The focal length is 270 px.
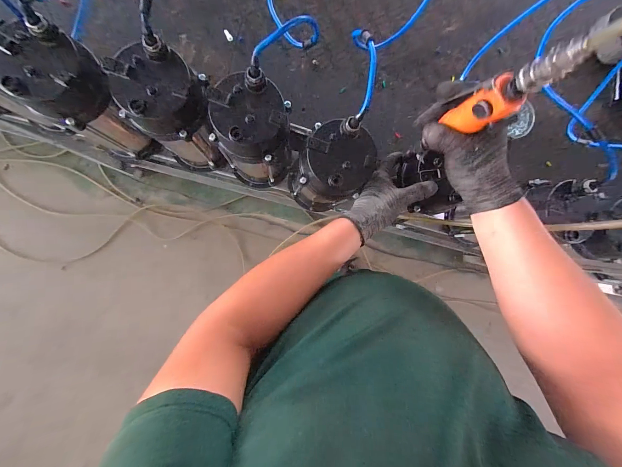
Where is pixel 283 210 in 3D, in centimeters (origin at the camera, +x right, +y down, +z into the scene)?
(-14.7, -12.3, 143.6)

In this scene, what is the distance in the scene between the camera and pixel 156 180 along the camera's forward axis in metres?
1.357

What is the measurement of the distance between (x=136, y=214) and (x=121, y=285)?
13.76 inches

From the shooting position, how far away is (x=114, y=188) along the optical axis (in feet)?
4.512

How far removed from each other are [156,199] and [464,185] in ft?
4.676

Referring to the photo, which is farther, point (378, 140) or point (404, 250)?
point (404, 250)

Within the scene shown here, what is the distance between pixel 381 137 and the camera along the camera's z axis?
69.8 cm

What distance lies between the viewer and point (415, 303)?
0.354 metres

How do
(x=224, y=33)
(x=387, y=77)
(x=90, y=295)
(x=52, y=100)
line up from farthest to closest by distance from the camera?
(x=90, y=295), (x=387, y=77), (x=224, y=33), (x=52, y=100)

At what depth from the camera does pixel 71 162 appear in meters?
1.266

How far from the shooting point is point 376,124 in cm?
70.4

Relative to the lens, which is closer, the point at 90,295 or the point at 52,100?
the point at 52,100

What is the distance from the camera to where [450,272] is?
158.8 centimetres

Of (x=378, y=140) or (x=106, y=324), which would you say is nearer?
(x=378, y=140)

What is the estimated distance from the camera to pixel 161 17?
0.616 meters

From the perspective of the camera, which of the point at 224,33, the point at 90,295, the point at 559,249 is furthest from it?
the point at 90,295

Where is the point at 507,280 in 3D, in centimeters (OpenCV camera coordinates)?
(24.9, 5.9, 34.5)

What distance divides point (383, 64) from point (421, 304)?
63.2cm

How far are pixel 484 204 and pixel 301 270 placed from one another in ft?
0.837

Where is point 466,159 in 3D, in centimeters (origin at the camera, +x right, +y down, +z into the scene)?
(18.9, -8.9, 32.9)

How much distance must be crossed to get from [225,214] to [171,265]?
1.254 ft

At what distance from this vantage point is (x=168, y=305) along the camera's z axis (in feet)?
4.586

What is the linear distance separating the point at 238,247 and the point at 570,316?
1348 mm
